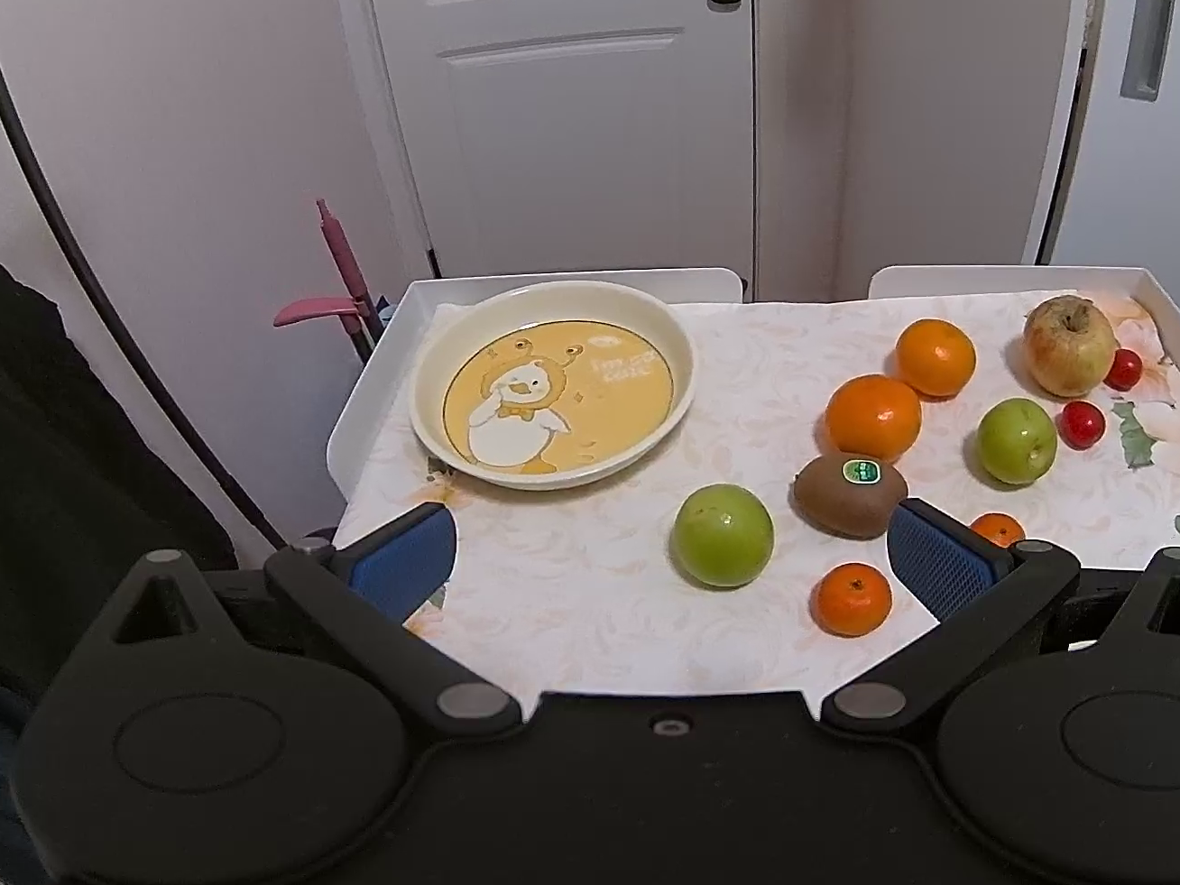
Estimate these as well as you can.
which is nearer, the yellow plate at (x=428, y=380) or the small tangerine at (x=852, y=598)
The small tangerine.
How wide is the green apple at (x=722, y=535), so I know how far to open the claw? Round it.
6 cm.
Figure out whether the blotchy apple at (x=1069, y=344) or the green apple at (x=722, y=535) is nearer the camera.
The green apple.
What's the depth of the kiwi at (x=850, y=494) in this frame? Round it.
36 cm.
